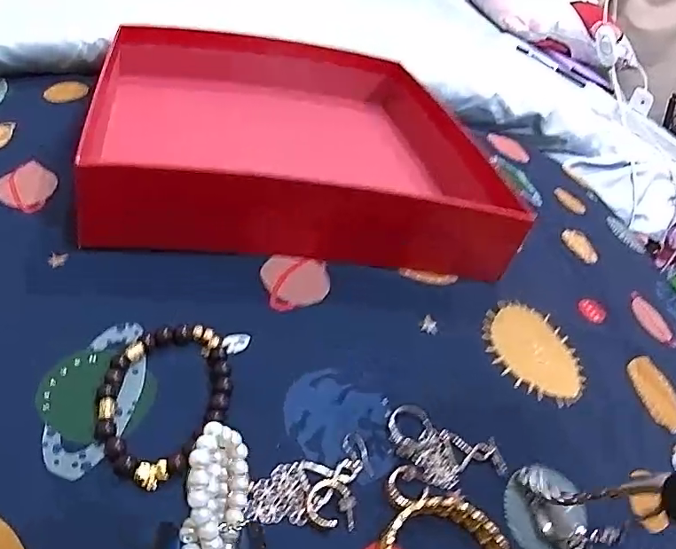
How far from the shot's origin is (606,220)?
1.631 ft

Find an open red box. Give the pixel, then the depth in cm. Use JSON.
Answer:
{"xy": [290, 148], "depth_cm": 37.7}

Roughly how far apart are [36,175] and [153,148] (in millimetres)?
77

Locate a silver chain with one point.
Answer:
(303, 498)

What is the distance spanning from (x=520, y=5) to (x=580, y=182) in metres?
0.622

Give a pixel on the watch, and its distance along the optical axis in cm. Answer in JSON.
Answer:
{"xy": [552, 507], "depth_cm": 21.8}

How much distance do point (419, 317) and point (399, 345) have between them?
26 millimetres

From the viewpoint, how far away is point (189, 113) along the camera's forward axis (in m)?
0.383

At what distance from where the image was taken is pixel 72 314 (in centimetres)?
21.5

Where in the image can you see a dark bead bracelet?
(168, 401)

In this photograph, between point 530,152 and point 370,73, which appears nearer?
point 370,73

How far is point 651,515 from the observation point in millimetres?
236

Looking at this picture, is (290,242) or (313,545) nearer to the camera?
(313,545)

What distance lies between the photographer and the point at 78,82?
392 mm

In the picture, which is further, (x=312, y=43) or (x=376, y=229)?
(x=312, y=43)

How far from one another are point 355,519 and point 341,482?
0.015 meters

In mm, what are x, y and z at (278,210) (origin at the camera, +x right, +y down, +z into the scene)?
(-27, -30, 258)

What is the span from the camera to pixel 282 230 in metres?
0.268

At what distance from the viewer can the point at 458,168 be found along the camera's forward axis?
375 millimetres

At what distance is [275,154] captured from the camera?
36.4cm

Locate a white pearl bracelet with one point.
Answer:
(215, 494)

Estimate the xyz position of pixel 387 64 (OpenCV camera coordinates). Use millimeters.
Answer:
(51, -188, 465)
